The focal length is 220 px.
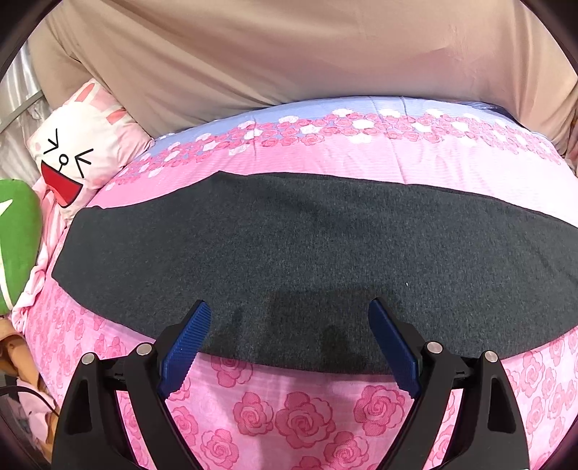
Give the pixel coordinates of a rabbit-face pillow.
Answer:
(76,152)

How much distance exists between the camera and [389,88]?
1.159 ft

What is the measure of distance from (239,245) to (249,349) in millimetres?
94

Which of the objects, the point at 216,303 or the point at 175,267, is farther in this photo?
the point at 175,267

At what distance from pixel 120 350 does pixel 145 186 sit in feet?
1.02

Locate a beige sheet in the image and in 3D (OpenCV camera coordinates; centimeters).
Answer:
[289, 51], at (-0.2, -34.8, 29.7)

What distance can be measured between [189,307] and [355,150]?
0.27 meters

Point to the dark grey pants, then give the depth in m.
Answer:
(307, 253), 0.183 m

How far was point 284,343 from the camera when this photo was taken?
0.463 feet

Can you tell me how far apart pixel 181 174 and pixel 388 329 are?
376 mm

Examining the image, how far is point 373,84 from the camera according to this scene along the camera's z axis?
351 millimetres

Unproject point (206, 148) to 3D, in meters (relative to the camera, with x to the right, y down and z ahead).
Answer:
(-0.162, -0.180, 0.383)

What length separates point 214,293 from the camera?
174mm

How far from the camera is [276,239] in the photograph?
19.7 cm

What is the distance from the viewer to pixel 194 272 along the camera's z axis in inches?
7.48

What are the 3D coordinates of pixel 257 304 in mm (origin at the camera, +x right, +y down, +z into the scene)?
(-25, 47, 163)

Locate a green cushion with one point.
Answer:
[16, 239]

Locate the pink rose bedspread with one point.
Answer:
[289, 409]

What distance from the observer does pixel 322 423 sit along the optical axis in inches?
4.20

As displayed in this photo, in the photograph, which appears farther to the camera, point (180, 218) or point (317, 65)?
point (317, 65)

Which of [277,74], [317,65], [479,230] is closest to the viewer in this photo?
[479,230]

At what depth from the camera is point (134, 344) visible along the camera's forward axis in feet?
0.53
